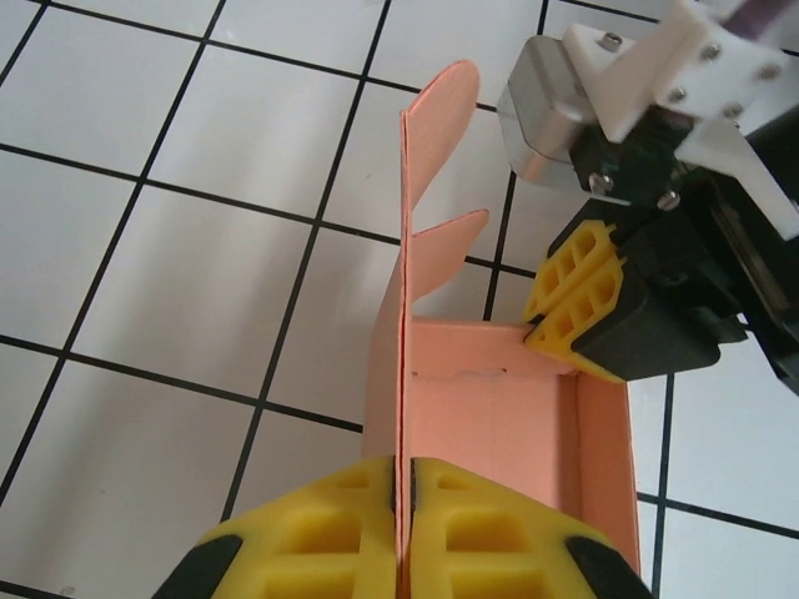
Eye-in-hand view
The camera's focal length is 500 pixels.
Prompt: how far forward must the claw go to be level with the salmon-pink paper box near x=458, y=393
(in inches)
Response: 5.1 in

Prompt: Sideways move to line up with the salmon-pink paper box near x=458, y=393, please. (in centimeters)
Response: Right by 2.8 cm

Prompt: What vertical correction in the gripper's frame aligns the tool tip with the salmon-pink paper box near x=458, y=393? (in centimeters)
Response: Down by 7.6 cm

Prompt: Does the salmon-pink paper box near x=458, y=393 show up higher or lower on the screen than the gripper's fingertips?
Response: Higher

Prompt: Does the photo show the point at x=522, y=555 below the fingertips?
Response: Yes

